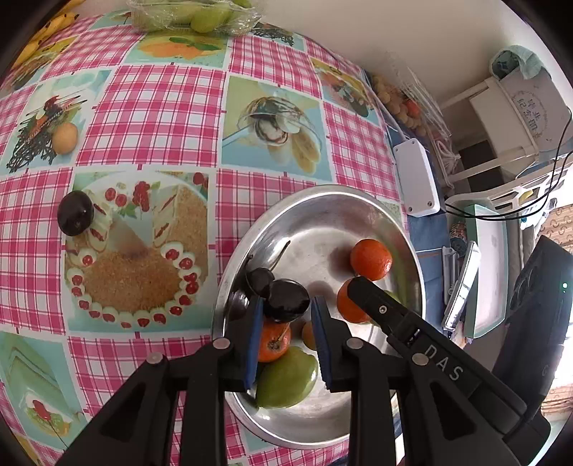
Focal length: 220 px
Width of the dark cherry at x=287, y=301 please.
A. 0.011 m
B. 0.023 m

B. 0.023 m

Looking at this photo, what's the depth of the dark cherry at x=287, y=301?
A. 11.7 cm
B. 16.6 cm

A. 11.7 cm

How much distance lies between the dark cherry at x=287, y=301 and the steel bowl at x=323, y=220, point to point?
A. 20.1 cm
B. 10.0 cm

B. 10.0 cm

